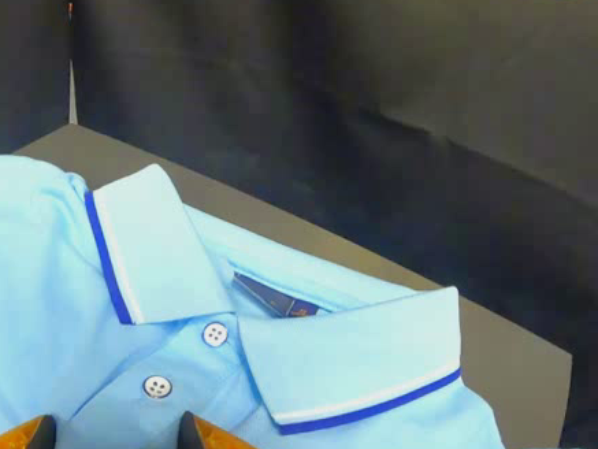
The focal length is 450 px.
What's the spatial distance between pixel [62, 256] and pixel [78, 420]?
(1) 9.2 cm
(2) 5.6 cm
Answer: (1) 9.2 cm
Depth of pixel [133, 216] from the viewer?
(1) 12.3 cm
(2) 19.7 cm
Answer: (2) 19.7 cm
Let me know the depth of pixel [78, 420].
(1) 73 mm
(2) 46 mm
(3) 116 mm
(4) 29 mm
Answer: (3) 116 mm
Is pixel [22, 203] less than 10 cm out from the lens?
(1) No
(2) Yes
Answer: (1) No
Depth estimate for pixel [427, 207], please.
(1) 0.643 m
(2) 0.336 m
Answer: (1) 0.643 m
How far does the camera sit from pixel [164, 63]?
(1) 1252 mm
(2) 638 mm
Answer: (2) 638 mm
